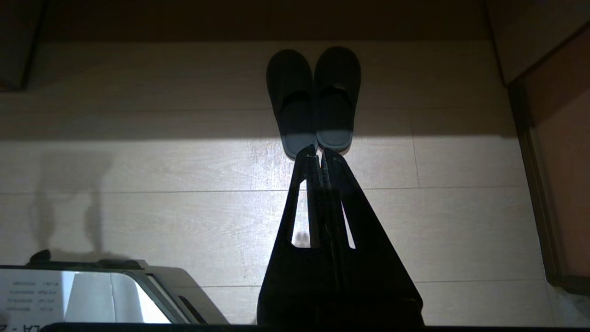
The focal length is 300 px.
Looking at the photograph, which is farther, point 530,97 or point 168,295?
point 530,97

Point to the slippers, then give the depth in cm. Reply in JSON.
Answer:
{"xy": [314, 99], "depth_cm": 68.6}

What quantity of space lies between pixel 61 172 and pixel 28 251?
0.172m

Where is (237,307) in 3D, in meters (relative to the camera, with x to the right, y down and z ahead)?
(-0.117, 0.280, 0.586)

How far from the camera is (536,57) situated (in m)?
0.623

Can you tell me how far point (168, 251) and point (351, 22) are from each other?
27.83 inches

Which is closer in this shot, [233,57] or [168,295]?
[168,295]

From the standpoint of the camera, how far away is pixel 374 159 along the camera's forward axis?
67.1 centimetres

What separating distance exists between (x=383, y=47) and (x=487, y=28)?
11.35 inches

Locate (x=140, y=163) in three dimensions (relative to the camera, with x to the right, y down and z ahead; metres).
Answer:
(-0.350, -0.008, 0.665)

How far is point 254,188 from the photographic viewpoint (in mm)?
652

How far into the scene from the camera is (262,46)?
75.0cm

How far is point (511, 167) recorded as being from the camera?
0.667m

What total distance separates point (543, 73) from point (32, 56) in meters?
1.193

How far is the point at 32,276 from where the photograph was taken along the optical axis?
36.6cm

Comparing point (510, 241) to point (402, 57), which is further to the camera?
point (402, 57)

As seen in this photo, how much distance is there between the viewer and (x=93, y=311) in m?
0.361

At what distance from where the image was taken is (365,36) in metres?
0.762
